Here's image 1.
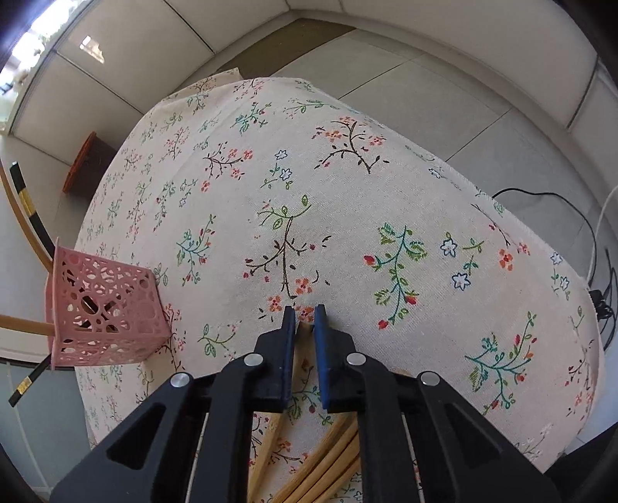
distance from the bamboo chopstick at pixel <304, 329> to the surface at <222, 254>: 78 millimetres
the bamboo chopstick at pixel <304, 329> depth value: 127 millimetres
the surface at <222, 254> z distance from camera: 160 millimetres
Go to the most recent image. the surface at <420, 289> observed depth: 109 millimetres
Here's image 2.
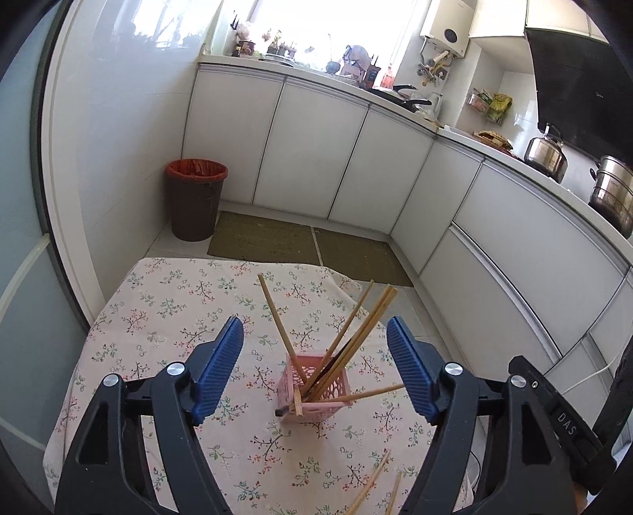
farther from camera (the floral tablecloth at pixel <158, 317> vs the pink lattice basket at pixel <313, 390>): the floral tablecloth
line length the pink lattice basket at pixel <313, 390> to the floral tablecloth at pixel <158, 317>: 296 millimetres
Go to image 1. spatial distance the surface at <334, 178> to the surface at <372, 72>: 572 millimetres
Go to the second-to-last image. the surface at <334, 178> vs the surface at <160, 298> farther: the surface at <160, 298>
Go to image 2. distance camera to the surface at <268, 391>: 334 millimetres
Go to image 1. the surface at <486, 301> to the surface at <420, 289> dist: 38 millimetres
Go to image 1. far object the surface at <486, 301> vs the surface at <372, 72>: the surface at <372, 72>
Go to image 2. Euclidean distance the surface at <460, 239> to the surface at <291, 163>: 829 millimetres
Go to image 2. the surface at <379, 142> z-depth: 1067 millimetres
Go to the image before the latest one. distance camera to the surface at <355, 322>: 118 millimetres
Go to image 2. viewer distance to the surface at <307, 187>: 1179 millimetres
